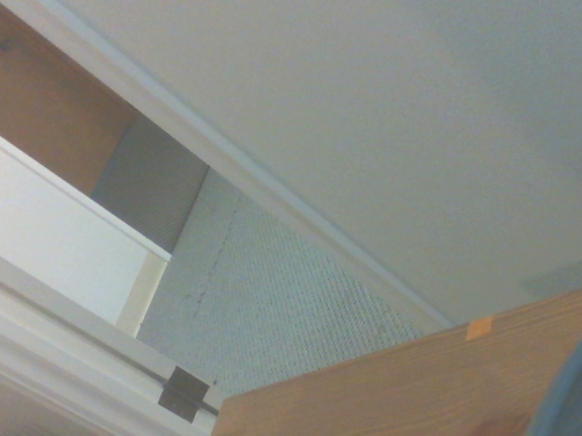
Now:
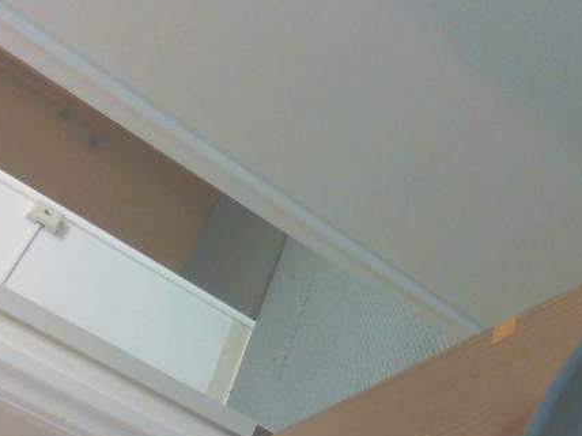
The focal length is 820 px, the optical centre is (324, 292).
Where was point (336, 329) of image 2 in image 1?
[256, 271]
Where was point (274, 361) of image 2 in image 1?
[189, 298]
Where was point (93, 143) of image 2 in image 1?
[4, 49]
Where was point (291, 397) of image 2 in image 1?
[206, 335]
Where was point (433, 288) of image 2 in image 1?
[381, 257]
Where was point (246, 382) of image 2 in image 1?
[159, 316]
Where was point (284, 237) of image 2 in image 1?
[209, 173]
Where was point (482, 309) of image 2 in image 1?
[426, 281]
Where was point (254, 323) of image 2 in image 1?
[170, 257]
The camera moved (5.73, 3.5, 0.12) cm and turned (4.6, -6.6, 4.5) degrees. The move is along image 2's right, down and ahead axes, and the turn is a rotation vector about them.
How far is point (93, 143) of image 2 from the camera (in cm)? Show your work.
Same point in image 1: (4, 49)
Lens distortion: small
Corrected for the turn = (4, 49) rotated by (-4.6, 6.6, -4.5) degrees = (99, 147)
Shift in x = 99 - 93 = 6 px, too small to triangulate
Depth ≈ 619.3 cm
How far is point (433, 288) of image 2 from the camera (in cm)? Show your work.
Same point in image 1: (381, 257)
Lens distortion: small
Corrected for the turn = (381, 257) rotated by (-4.6, 6.6, -4.5) degrees = (477, 315)
Shift in x = 477 - 433 = 44 px
Pixels from centre = 477 - 324 = 153 px
Depth = (focal length * move right - pixels from centre * move ahead) / shift = (820 * 5.73 - 153 * 0.12) / 44 = (4698.6 - 18.36) / 44 = 4680.24 / 44 = 106.4 cm
